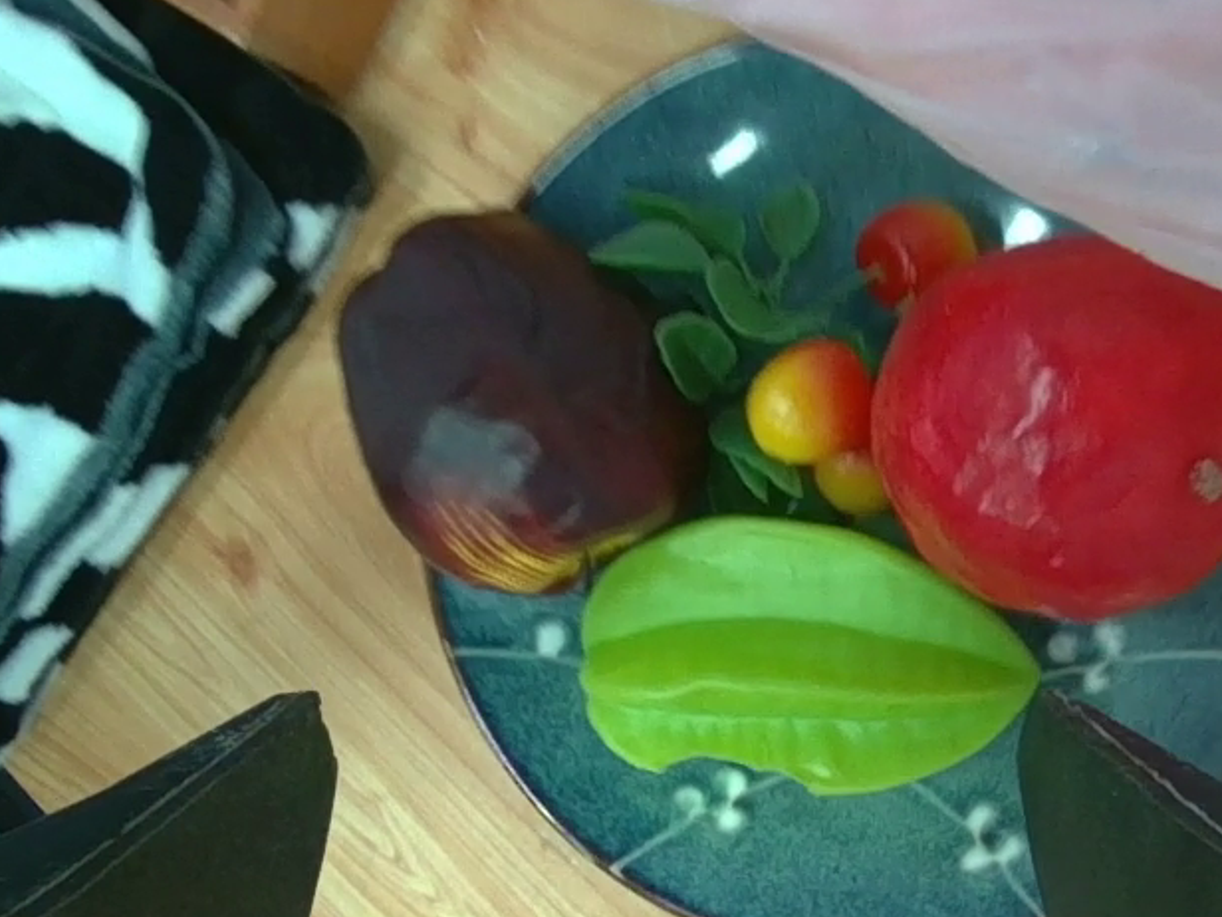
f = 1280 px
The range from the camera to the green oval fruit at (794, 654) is 26.8cm.
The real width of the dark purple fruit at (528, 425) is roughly 6.8cm.
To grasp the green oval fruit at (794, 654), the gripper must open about 5.3cm.
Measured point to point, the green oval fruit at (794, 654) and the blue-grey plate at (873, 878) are 6.4cm apart.
